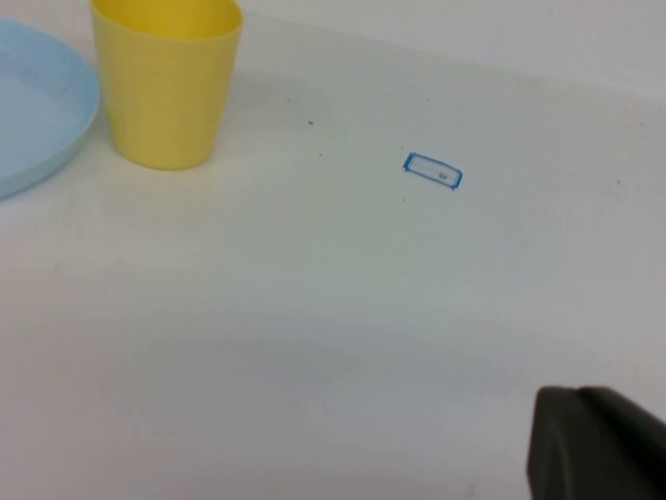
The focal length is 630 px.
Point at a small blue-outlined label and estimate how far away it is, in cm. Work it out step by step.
Position in the image: (432, 172)
Opposite edges: (406, 159), (460, 181)
Apparent span = sqrt((460 - 406)^2 + (181 - 159)^2) = 58 px
Real span ≈ 3.6 cm
Depth = focal length * real span / apparent span = 630 * 3.6 / 58 = 39.1 cm
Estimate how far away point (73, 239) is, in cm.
28.7
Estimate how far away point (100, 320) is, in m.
0.26
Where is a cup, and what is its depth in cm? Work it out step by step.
Position in the image: (168, 82)
Opposite edges: (102, 85), (229, 85)
Apparent span = 229 - 102 = 127 px
Real span ≈ 6.1 cm
Depth = focal length * real span / apparent span = 630 * 6.1 / 127 = 30.3 cm
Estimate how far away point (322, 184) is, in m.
0.35
